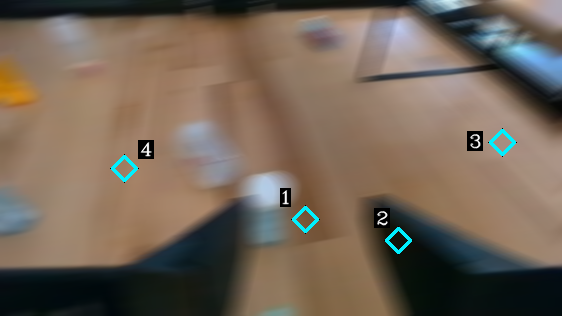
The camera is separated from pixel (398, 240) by 8 centimeters.
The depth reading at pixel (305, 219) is 24 centimeters.
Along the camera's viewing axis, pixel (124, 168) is 26 centimeters out.
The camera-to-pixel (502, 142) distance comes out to 31 centimeters.
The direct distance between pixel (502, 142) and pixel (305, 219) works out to 25 centimeters.
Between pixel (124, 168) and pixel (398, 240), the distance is 25 centimeters.
